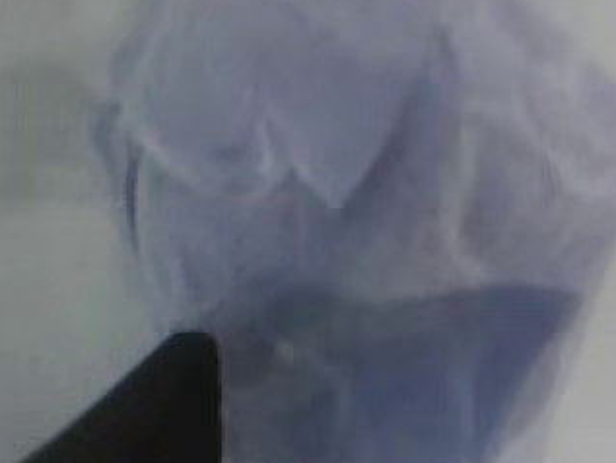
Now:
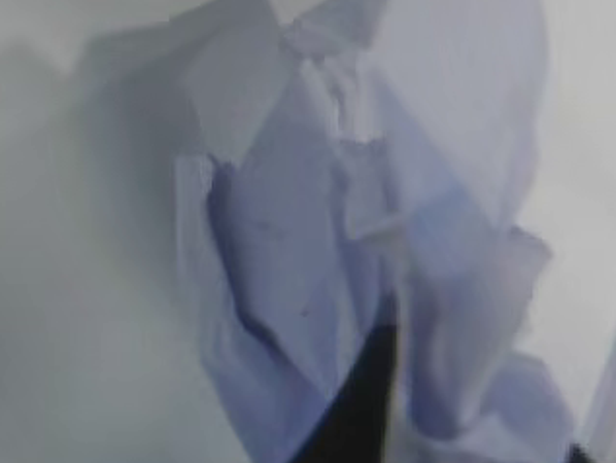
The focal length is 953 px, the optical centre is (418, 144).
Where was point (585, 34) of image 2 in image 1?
out of view
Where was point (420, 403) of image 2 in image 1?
on the gripper
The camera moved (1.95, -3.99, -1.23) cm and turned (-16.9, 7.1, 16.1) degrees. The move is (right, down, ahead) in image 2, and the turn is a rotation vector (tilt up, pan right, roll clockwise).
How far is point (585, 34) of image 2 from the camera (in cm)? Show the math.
Match in image 1: out of view, so can't triangulate
Depth ≈ 23.8 cm
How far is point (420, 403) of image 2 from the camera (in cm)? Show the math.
Match in image 1: it moves with the camera, so can't triangulate
Depth ≈ 9.7 cm
